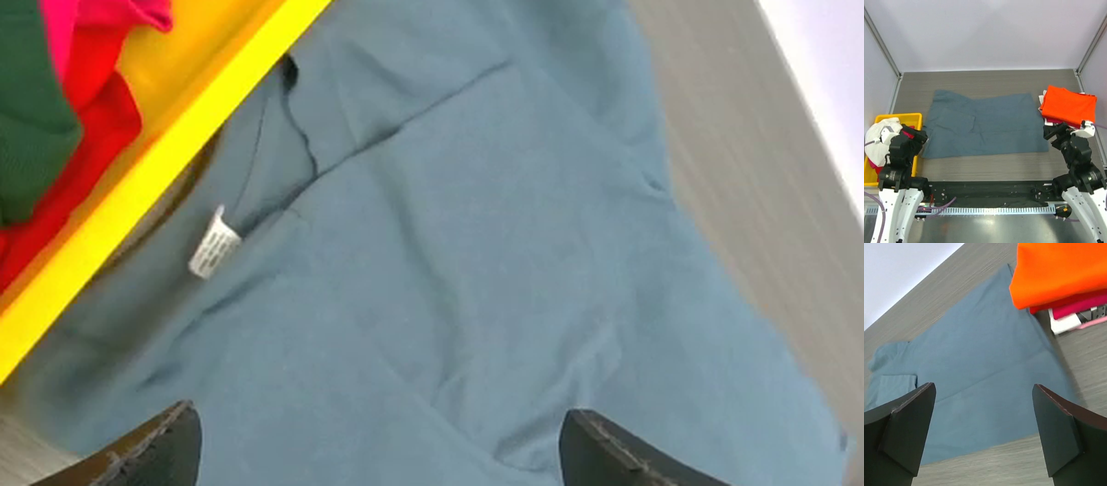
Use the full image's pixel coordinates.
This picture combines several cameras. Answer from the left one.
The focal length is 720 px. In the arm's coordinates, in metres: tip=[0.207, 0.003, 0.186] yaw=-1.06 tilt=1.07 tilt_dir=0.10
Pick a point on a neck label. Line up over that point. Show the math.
Neck label: pixel (211, 242)
Where the gripper would land: (132, 405)
Gap right in the image ≈ 0.032 m
Gap up in the image ≈ 0.069 m
Image right, in the arm's axes = (cos(yaw), sin(yaw)) = (cos(-1.06), sin(-1.06)) = (0.489, -0.872)
Image up, in the arm's axes = (-sin(yaw), cos(yaw)) = (0.872, 0.489)
Move = gap right * image right + gap up * image up = 0.032 * (0.489, -0.872) + 0.069 * (0.872, 0.489) = (0.076, 0.006) m
New position = tip + move = (0.207, 0.003) + (0.076, 0.006) = (0.283, 0.009) m
Distance to move = sqrt(0.076^2 + 0.006^2) = 0.076 m
Lined up before moving (within 0.02 m)? 0.076 >= 0.02, so no
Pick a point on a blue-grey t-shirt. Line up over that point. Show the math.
Blue-grey t-shirt: pixel (530, 316)
Where the gripper would land: (132, 405)
Gap right in the image ≈ 0.227 m
Gap up in the image ≈ 0.047 m
Image right, in the arm's axes = (cos(yaw), sin(yaw)) = (cos(-1.06), sin(-1.06)) = (0.489, -0.872)
Image up, in the arm's axes = (-sin(yaw), cos(yaw)) = (0.872, 0.489)
Move = gap right * image right + gap up * image up = 0.227 * (0.489, -0.872) + 0.047 * (0.872, 0.489) = (0.152, -0.175) m
New position = tip + move = (0.207, 0.003) + (0.152, -0.175) = (0.359, -0.172) m
Distance to move = sqrt(0.152^2 + (-0.175)^2) = 0.232 m
Lined up before moving (within 0.02 m)? 0.232 >= 0.02, so no
